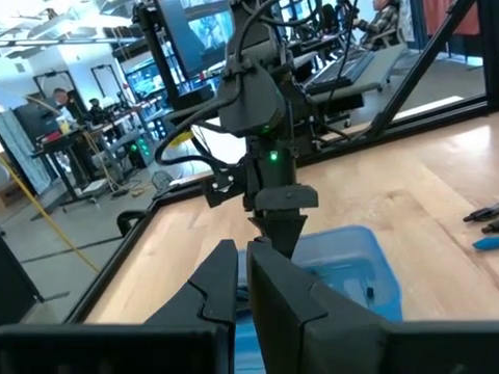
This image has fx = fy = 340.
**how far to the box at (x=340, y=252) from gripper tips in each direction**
5.8 inches right, 5.8 inches down and 9.7 inches forward.

